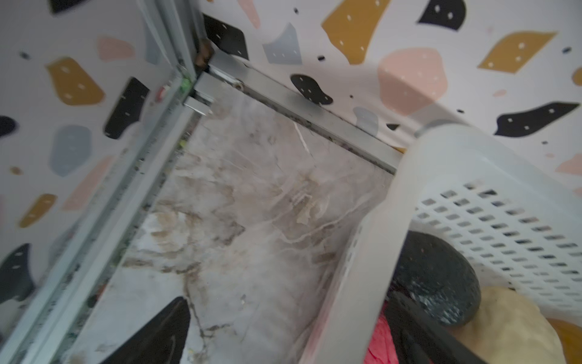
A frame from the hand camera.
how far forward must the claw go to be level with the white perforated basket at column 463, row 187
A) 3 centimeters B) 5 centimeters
B
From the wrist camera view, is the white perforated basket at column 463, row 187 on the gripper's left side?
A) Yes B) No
B
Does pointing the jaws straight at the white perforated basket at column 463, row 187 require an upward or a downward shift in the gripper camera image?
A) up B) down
A
